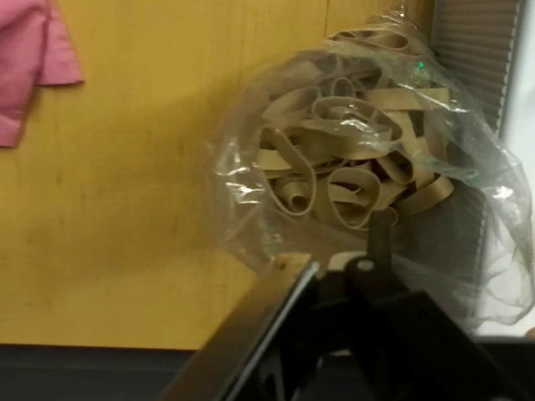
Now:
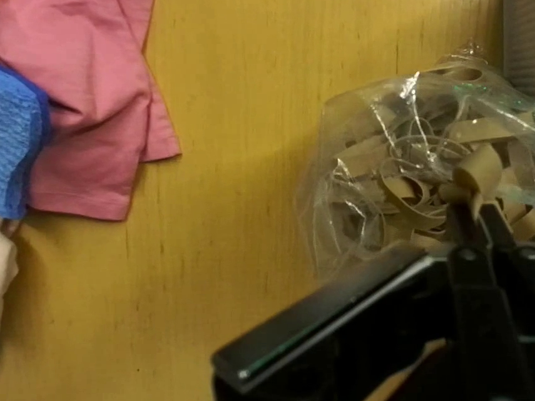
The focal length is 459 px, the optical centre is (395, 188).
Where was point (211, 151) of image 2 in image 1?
[119, 83]
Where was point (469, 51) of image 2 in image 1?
[400, 14]
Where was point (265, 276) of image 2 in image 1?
[174, 217]
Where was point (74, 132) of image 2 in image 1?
out of view
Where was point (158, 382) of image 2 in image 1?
[52, 317]
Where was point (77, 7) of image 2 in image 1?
out of view
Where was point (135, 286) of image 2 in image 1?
[26, 217]
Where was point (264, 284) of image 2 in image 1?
[173, 225]
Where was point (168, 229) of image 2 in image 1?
[66, 160]
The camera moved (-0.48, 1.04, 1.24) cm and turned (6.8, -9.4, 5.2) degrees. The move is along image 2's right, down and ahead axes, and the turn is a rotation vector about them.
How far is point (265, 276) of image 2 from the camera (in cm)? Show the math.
In image 1: (174, 217)
Lens distortion: small
Corrected for the turn = (174, 217) rotated by (-6.8, 9.4, -5.2) degrees = (264, 285)
Parallax in y = 285 - 276 = 9 px, too small to triangulate
Depth by eye: about 41.6 cm
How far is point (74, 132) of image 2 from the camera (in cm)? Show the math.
In image 1: out of view, so can't triangulate
Depth by eye: about 34.7 cm
